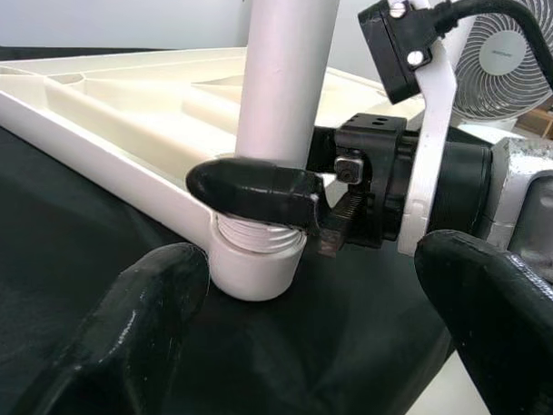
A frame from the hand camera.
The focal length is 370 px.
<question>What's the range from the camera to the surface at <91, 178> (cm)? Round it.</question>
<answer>26cm or so.</answer>
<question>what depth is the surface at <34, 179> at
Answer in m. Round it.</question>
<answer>Estimated at 0.25m.</answer>
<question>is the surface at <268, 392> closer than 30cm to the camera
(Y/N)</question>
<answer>Y</answer>
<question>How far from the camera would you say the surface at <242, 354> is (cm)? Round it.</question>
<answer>Its depth is about 17cm.</answer>
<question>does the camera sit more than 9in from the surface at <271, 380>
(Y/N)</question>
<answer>N</answer>
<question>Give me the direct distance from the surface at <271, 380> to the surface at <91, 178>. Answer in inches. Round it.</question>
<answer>Somewhere around 7in.</answer>
